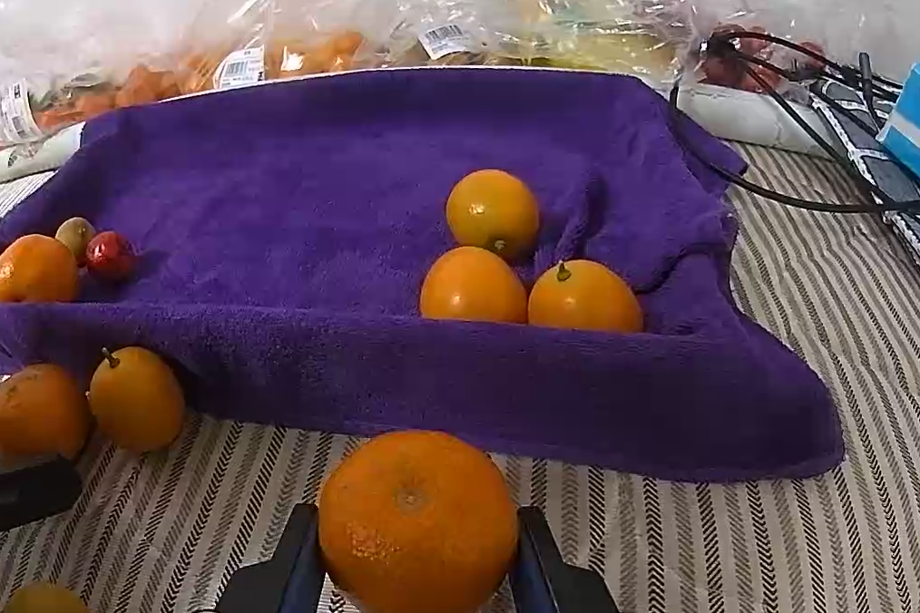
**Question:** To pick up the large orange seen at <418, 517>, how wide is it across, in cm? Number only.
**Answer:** 3.9

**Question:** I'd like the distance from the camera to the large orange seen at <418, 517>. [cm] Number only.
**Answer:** 9.9

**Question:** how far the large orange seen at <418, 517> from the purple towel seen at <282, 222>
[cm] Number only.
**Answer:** 18.6

